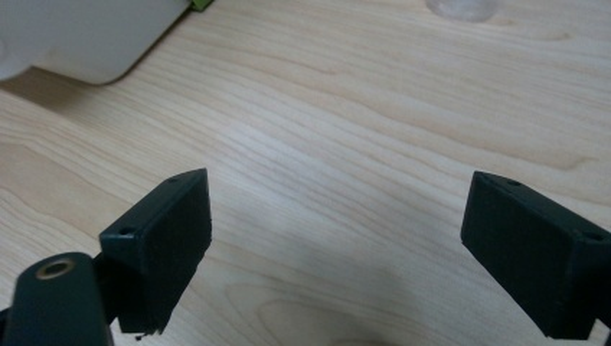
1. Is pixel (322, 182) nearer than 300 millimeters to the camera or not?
Yes.
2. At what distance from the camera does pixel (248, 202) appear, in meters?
Somewhere near 0.143 meters.
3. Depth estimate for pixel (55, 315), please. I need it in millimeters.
The camera is 48 millimeters from pixel (55, 315).
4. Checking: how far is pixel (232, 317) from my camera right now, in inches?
Depth: 4.7 inches.
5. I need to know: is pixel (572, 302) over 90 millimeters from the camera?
No.
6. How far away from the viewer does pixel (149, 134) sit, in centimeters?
Around 16.5 centimeters.
